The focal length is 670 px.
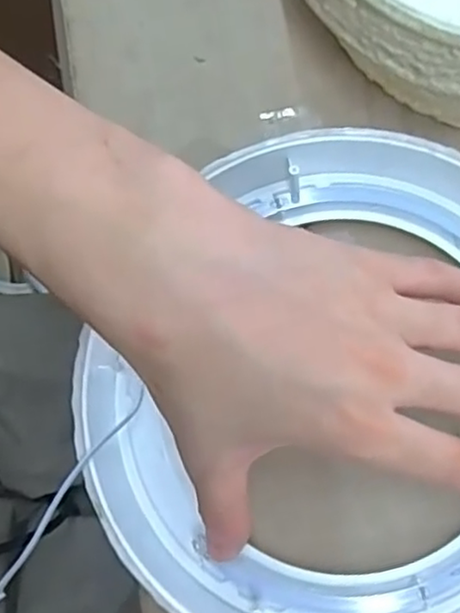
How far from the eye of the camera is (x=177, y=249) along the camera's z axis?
0.619 feet

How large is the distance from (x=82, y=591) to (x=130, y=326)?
0.265 metres

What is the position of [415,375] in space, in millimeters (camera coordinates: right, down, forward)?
(68, 25, 235)

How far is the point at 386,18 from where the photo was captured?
0.855 ft

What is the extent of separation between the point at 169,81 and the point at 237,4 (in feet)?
0.175

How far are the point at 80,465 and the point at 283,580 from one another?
0.312 ft

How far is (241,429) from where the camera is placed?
0.220 meters

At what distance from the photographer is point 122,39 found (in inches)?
13.59

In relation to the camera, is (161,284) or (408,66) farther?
(408,66)

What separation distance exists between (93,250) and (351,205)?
15.0 cm

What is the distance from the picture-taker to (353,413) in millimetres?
221

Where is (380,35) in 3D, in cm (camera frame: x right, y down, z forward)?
(6.3, -11.3, 27.1)

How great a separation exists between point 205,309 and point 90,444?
108 millimetres

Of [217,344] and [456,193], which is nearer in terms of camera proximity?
[217,344]

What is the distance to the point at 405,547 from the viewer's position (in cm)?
27.7

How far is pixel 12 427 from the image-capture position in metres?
0.404

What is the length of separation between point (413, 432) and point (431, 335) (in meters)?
0.036

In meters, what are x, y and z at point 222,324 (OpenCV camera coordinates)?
(-0.001, 0.005, 0.192)

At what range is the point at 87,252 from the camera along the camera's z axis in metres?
0.189

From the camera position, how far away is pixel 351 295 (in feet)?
0.735
